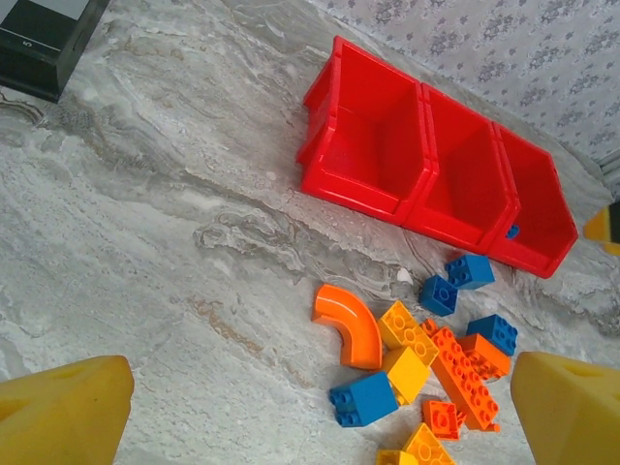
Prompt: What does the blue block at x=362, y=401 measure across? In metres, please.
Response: My estimate is 0.033 metres.

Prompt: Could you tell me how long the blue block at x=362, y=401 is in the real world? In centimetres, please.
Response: I make the blue block at x=362, y=401 about 4.8 centimetres.

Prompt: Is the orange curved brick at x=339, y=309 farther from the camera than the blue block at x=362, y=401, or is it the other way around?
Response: The orange curved brick is farther.

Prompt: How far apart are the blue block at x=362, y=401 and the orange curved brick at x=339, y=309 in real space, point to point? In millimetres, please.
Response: Close to 79 millimetres.

